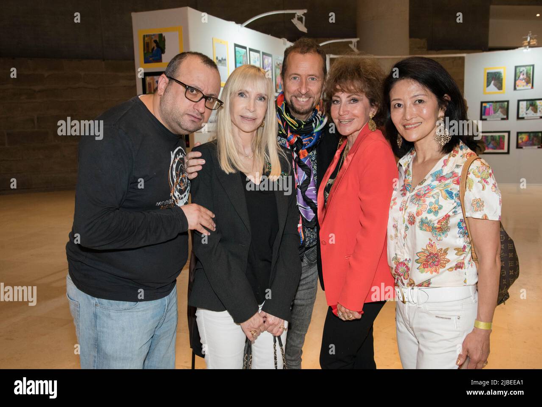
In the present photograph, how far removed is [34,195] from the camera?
44.7ft

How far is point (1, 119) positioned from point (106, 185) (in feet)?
47.9

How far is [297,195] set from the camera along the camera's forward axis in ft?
8.53

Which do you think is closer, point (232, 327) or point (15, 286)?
point (232, 327)

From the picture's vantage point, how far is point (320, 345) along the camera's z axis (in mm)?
3955

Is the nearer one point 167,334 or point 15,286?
point 167,334

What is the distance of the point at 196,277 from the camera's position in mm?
2283

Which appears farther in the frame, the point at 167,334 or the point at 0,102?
the point at 0,102

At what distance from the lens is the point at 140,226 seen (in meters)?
1.88

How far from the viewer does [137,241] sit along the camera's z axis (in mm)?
1890

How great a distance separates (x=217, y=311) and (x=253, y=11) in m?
15.6

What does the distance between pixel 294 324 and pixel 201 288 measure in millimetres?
819

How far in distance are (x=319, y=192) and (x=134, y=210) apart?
3.45 feet

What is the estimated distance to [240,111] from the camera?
227 cm

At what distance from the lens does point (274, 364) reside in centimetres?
229

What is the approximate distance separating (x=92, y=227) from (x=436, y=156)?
1.56 meters

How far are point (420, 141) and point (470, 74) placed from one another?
42.0 ft

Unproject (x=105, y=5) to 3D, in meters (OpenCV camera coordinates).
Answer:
(-5.49, -6.53, 14.56)

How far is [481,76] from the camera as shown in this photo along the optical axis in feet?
43.0

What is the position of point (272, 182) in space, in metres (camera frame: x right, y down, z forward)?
(0.01, -0.11, 2.31)

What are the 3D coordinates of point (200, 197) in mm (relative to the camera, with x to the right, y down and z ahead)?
(-353, -30, 2213)
